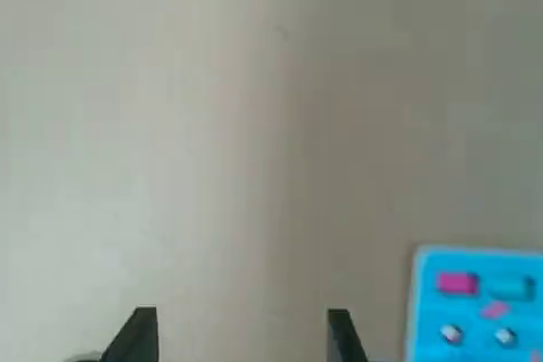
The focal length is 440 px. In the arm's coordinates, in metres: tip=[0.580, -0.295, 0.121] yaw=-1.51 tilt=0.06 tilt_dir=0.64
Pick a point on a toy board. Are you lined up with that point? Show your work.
Toy board: pixel (534, 325)
Spot straight below the gripper: (263, 248)
Error right in the image ≈ 0.164 m
Error up in the image ≈ -0.045 m
Image right, in the arm's axes = (cos(yaw), sin(yaw)) = (cos(-1.51), sin(-1.51)) = (0.061, -0.998)
Image up, in the arm's axes = (-sin(yaw), cos(yaw)) = (0.998, 0.061)
Move = error right * image right + error up * image up = 0.164 * (0.061, -0.998) + (-0.045) * (0.998, 0.061) = (-0.035, -0.166) m
Target = tip + move = (0.580, -0.295) + (-0.035, -0.166) = (0.545, -0.461) m
Length of the move = sqrt((-0.035)^2 + (-0.166)^2) = 0.170 m
Lined up (within 0.02 m)? 0.170 >= 0.02, so no
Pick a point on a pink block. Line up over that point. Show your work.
Pink block: pixel (451, 284)
Spot straight below the gripper: (263, 248)
Error right in the image ≈ 0.114 m
Error up in the image ≈ -0.020 m
Image right, in the arm's axes = (cos(yaw), sin(yaw)) = (cos(-1.51), sin(-1.51)) = (0.061, -0.998)
Image up, in the arm's axes = (-sin(yaw), cos(yaw)) = (0.998, 0.061)
Move = error right * image right + error up * image up = 0.114 * (0.061, -0.998) + (-0.020) * (0.998, 0.061) = (-0.013, -0.115) m
Target = tip + move = (0.580, -0.295) + (-0.013, -0.115) = (0.567, -0.410) m
Length of the move = sqrt((-0.013)^2 + (-0.115)^2) = 0.116 m
Lined up already (within 0.02 m)? 0.116 >= 0.02, so no
